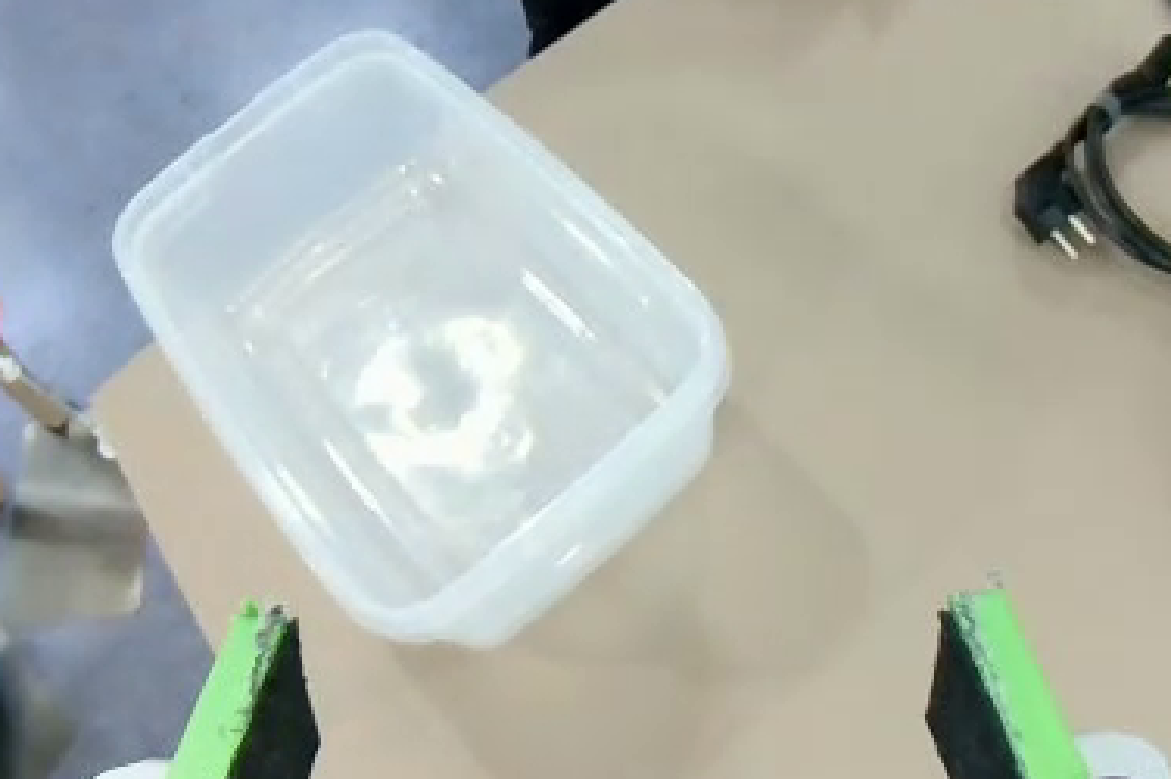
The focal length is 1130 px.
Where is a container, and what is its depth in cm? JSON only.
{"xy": [456, 375], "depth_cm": 63.9}
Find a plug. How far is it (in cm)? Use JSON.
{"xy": [1044, 191], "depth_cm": 59.4}
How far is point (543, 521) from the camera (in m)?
0.461
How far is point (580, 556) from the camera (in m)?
0.527
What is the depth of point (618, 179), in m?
0.694
